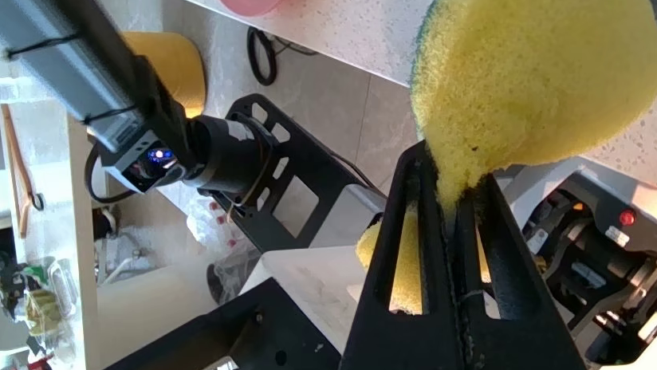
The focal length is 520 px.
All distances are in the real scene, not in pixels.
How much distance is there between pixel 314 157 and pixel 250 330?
13.15 inches

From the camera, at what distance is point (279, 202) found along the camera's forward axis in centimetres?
64.4

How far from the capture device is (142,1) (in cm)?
276.3

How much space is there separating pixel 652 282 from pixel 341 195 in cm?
81.6

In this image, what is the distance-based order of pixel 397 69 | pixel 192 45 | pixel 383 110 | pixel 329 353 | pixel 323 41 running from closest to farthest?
1. pixel 329 353
2. pixel 397 69
3. pixel 323 41
4. pixel 383 110
5. pixel 192 45

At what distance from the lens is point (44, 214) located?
1.519 metres

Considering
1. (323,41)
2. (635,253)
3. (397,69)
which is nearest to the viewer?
(397,69)

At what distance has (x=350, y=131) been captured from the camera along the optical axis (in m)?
1.775

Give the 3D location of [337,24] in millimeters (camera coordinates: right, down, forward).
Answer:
(10, -162, 520)

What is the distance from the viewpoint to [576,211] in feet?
3.318

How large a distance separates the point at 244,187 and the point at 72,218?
0.882 meters

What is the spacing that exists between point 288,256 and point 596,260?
86.7 centimetres

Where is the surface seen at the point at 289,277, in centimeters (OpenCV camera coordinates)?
(-2.3, 5.7, 32.6)

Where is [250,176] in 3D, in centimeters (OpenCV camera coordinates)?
(-9.1, -1.1, 63.5)

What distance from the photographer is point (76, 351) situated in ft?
4.988

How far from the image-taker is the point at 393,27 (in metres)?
0.467

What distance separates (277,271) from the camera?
0.323 meters

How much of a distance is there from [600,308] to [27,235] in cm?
163.6

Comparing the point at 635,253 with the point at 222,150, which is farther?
the point at 635,253

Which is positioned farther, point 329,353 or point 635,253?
point 635,253

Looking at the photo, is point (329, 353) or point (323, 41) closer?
point (329, 353)

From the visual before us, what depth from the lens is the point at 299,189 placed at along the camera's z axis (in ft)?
2.047

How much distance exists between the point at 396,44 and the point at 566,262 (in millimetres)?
750
